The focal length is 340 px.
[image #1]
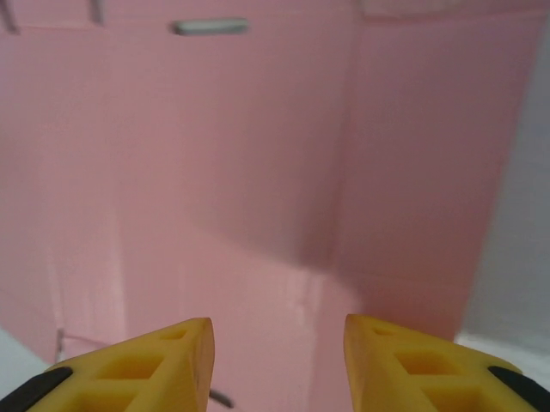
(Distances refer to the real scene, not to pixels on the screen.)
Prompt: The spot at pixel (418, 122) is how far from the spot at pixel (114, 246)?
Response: 132 mm.

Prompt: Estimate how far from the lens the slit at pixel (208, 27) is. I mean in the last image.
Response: 103 mm.

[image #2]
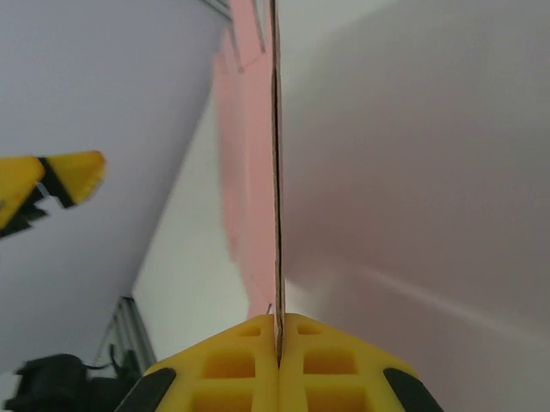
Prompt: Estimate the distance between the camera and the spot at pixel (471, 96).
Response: 218 mm.

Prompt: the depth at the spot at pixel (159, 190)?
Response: 756 mm.

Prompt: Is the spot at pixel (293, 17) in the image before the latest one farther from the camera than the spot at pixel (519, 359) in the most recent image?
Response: No.

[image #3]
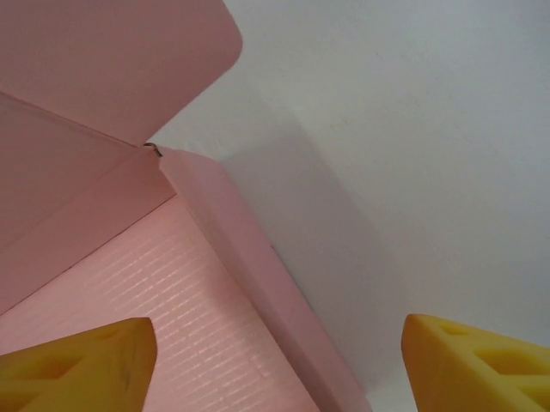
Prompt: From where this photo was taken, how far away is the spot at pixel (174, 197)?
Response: 124 mm.

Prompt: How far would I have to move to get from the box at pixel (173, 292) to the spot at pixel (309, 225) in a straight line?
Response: 58 mm.

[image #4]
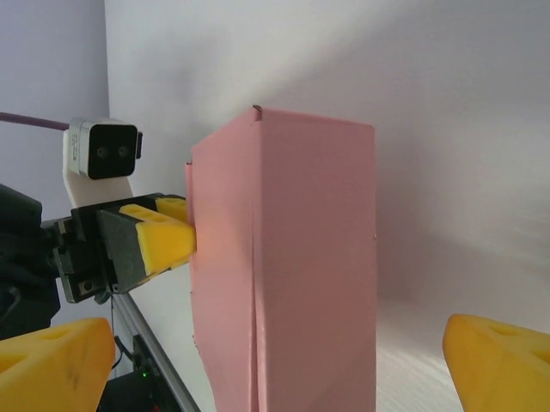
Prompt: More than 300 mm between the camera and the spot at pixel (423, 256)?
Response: No.

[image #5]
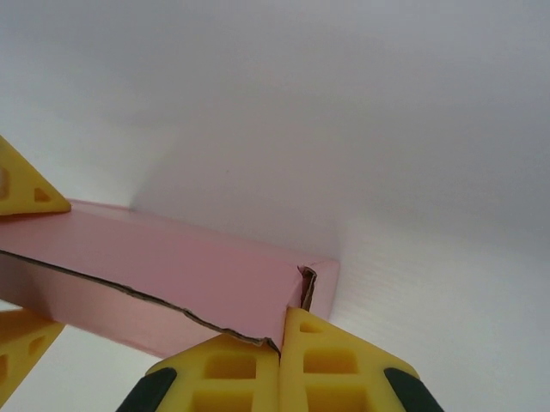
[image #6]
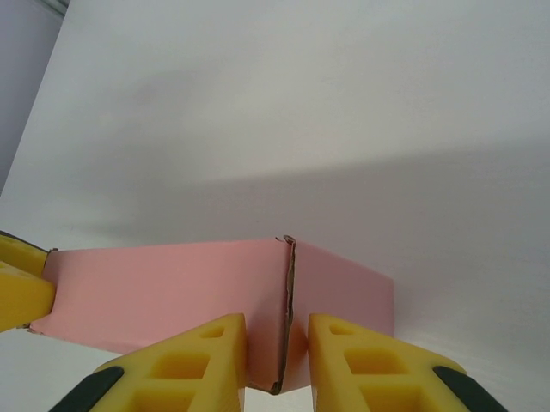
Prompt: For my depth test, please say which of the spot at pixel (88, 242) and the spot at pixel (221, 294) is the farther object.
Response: The spot at pixel (88, 242).

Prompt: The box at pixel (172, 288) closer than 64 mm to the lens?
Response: No.

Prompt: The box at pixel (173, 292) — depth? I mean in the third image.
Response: 126 mm.

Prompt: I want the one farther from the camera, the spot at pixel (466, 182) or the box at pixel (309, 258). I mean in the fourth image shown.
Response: The spot at pixel (466, 182).

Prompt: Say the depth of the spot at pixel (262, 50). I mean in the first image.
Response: 97 mm.

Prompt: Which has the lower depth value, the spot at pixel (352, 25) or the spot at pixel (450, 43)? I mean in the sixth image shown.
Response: The spot at pixel (450, 43).

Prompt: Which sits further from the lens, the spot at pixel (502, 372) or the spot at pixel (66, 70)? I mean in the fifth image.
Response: The spot at pixel (66, 70).

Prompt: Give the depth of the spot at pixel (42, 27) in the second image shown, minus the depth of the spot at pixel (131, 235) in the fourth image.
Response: 408 mm.

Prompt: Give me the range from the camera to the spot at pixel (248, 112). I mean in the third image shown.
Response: 117 mm.

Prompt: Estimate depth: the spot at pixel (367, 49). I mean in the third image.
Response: 110 mm.

